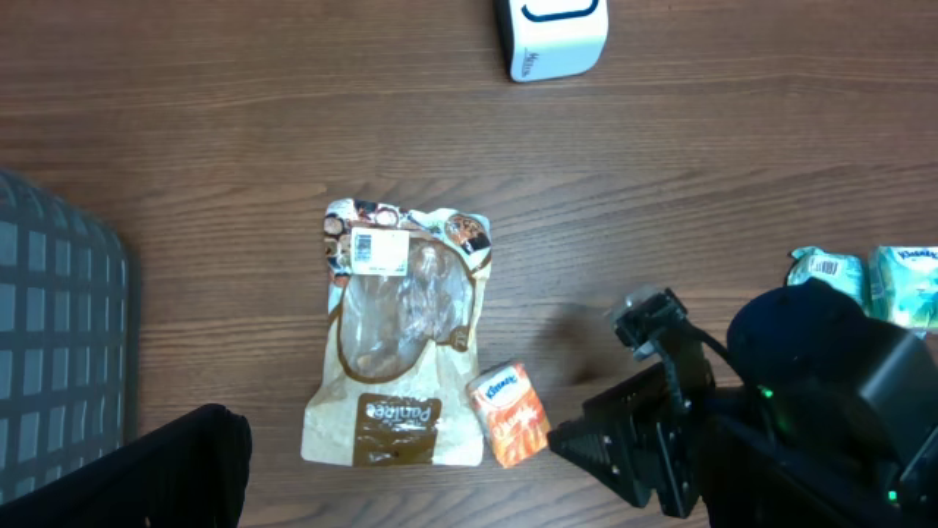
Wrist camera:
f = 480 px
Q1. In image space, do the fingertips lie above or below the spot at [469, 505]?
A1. above

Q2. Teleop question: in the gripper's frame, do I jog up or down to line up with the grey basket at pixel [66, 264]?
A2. down

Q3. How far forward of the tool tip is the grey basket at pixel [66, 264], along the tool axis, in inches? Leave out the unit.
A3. 8.3

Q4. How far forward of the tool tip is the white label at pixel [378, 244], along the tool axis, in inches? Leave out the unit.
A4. 12.0

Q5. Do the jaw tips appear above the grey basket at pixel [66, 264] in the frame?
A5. no

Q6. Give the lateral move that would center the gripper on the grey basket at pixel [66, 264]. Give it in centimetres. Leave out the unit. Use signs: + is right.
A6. -27.1

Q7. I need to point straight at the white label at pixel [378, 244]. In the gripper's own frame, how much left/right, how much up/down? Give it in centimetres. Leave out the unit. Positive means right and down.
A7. -8.1, 9.2

